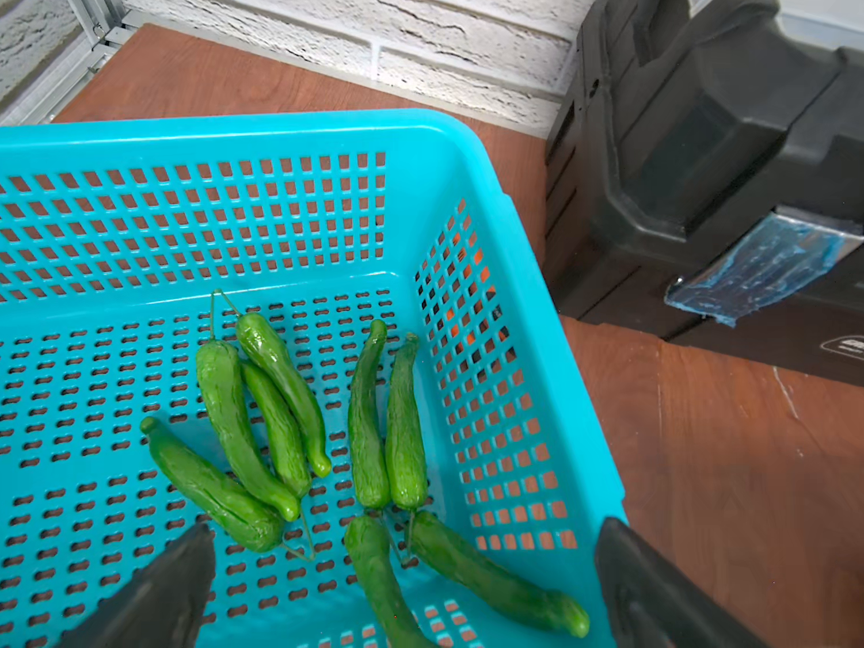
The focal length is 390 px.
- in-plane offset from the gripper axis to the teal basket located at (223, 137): Left by 9.4 cm; up by 7.4 cm
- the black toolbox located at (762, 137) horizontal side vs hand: Right
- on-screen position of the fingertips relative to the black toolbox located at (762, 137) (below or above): Below
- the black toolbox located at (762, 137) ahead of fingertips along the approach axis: 10.4 cm
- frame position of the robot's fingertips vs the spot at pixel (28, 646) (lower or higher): Higher
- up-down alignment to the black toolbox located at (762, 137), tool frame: Up by 7.7 cm
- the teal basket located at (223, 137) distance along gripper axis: 14.9 cm
